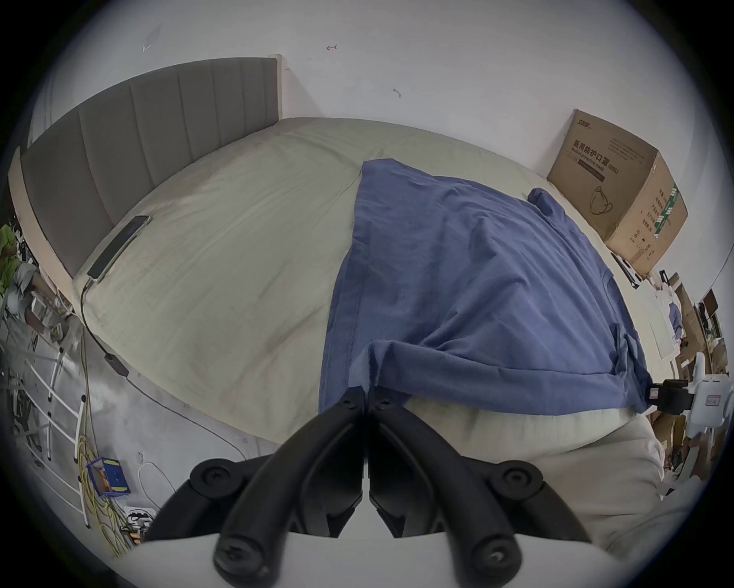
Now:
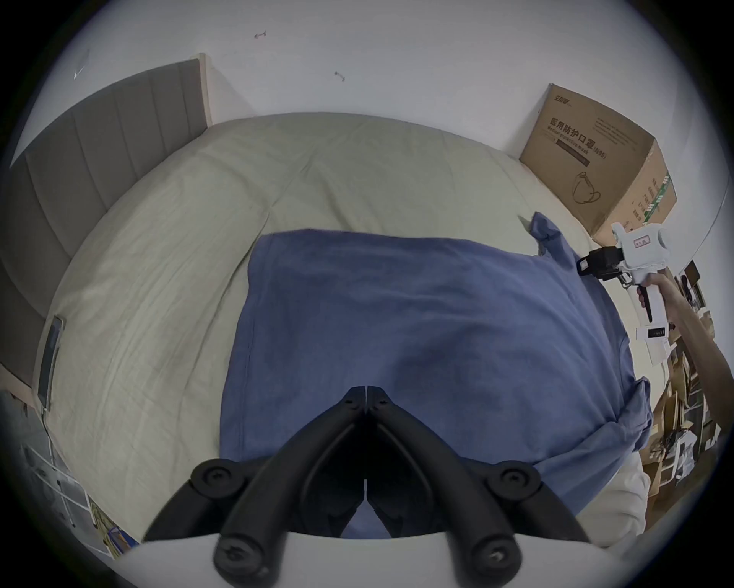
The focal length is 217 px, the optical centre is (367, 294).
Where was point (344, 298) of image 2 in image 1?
[415, 210]
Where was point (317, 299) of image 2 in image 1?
[399, 208]
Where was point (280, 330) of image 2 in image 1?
[377, 217]
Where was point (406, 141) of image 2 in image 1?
[450, 150]
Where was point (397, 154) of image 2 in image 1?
[443, 157]
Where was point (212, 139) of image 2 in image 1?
[291, 127]
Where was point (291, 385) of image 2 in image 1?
[384, 238]
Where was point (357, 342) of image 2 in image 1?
[423, 228]
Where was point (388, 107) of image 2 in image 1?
[435, 123]
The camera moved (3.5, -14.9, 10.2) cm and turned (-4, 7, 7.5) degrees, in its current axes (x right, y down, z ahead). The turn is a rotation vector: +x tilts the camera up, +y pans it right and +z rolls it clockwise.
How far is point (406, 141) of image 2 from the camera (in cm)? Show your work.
In image 1: (450, 150)
Lens distortion: too large to triangulate
Estimated depth ≈ 50.5 cm
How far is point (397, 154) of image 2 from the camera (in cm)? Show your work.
In image 1: (443, 157)
Lens distortion: too large to triangulate
Estimated depth ≈ 42.4 cm
